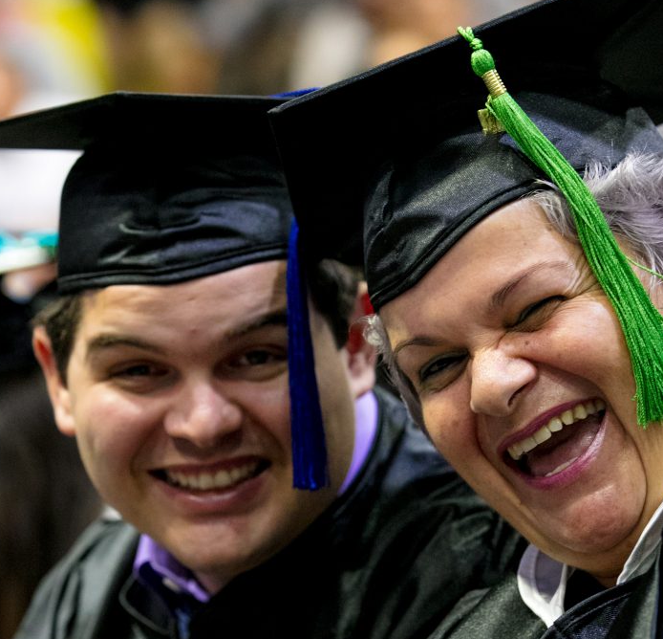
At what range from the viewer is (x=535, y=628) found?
1.59m

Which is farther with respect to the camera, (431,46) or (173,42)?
(173,42)

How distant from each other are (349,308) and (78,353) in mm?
408

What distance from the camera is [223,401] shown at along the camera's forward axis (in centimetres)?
191

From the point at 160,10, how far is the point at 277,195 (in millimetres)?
4923

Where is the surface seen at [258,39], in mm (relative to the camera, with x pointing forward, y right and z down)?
(6374, -342, -1309)

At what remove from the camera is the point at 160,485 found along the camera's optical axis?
200 cm

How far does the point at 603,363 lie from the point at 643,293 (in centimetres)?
8

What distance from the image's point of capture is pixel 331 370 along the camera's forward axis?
1933 millimetres

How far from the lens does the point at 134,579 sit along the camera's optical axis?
2.19 metres

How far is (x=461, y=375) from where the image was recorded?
1.53 metres

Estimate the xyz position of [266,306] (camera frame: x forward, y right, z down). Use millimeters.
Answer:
(1912, -92, -18)

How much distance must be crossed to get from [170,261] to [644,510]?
0.78 metres

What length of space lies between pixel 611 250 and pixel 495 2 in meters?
5.24

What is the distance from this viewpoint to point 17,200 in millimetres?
4897

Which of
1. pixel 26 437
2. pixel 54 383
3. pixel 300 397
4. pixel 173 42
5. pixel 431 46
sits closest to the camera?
pixel 431 46

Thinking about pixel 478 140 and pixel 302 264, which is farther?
pixel 302 264

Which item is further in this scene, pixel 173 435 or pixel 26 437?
pixel 26 437

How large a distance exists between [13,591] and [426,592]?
131 cm

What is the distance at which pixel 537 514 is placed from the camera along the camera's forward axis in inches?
59.8

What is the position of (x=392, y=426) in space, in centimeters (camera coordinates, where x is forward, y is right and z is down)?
(212, 10, 17)

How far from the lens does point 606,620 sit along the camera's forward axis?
1433mm

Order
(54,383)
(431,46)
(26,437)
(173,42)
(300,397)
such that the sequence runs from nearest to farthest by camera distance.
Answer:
(431,46)
(300,397)
(54,383)
(26,437)
(173,42)
